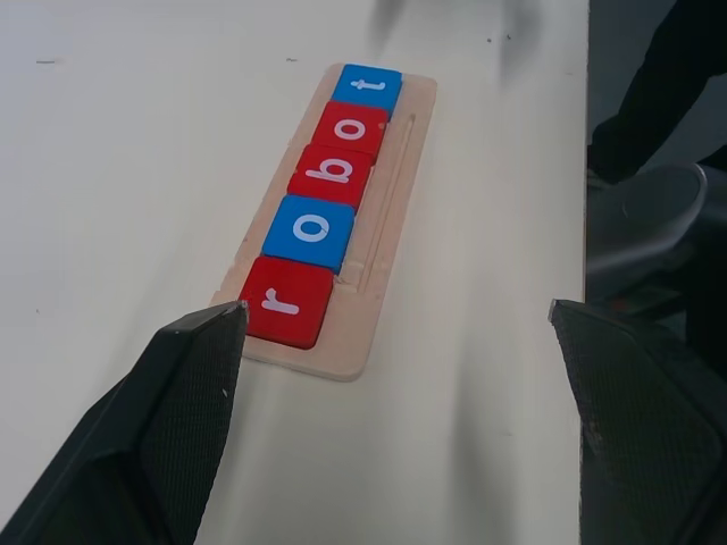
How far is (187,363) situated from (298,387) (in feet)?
0.311

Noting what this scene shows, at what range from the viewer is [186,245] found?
0.639 ft

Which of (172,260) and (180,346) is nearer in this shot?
(180,346)

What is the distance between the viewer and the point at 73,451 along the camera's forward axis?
5.8cm

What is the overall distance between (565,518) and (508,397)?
0.041 m

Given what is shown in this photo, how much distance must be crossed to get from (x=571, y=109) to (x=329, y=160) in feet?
0.466

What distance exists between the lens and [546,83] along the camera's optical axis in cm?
25.6

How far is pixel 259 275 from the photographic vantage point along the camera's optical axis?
17.0 centimetres

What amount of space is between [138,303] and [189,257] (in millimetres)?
28

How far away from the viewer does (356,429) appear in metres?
0.156

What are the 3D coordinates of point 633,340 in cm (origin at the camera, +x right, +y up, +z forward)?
(4.5, -1.1, 7.4)

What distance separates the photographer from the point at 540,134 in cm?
23.3

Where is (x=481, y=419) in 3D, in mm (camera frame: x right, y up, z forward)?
(41, -51, 159)

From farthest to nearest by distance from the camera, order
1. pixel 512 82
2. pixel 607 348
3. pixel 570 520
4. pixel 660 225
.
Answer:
pixel 660 225, pixel 512 82, pixel 570 520, pixel 607 348

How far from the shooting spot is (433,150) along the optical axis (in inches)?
8.91

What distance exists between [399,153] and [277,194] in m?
0.062

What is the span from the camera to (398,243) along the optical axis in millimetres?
189

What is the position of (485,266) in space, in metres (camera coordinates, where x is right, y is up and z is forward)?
(0.051, 0.004, 0.191)

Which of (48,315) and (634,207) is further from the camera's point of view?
(634,207)

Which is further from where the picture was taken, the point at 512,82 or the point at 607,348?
the point at 512,82

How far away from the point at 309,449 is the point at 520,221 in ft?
0.436

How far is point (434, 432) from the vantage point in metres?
0.156

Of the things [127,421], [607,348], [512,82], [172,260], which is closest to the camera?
[127,421]
